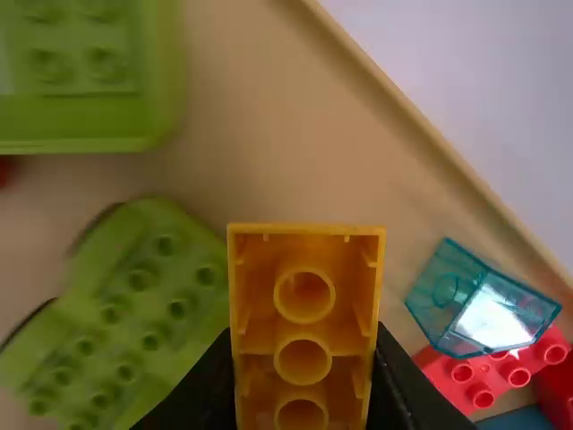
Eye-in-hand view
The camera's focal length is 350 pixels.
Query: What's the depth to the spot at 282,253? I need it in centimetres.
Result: ~8.4 cm
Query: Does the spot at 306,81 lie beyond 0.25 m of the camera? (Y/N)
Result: N
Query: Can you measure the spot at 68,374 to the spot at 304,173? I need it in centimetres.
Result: ~11.3 cm
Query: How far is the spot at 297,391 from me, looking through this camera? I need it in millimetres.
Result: ~80 mm
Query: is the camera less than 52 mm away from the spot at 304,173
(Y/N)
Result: N
